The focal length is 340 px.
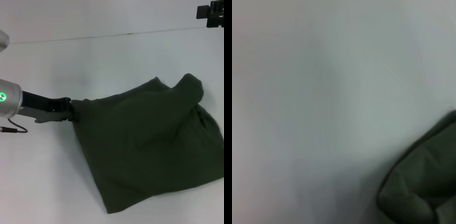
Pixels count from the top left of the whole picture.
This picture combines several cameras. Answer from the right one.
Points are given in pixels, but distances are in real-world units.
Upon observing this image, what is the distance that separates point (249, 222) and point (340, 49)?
0.500 ft

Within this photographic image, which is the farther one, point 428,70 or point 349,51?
point 428,70

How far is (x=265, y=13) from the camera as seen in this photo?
24.0 cm

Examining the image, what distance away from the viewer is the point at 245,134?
201mm

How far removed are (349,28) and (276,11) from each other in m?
0.071

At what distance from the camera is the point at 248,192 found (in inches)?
7.52

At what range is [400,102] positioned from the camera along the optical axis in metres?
0.306

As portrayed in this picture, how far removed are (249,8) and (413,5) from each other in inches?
8.10

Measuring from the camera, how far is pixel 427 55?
36.1 cm

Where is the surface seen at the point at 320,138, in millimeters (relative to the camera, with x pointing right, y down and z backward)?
(-16, 19, -235)

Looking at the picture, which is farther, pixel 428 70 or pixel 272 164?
pixel 428 70

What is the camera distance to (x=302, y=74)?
0.799 feet

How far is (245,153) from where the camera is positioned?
7.76 inches

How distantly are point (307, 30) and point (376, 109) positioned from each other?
84 millimetres

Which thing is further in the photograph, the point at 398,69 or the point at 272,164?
the point at 398,69

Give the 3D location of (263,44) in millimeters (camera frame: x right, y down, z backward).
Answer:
(-54, -46, -230)

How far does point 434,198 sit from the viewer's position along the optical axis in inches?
10.96
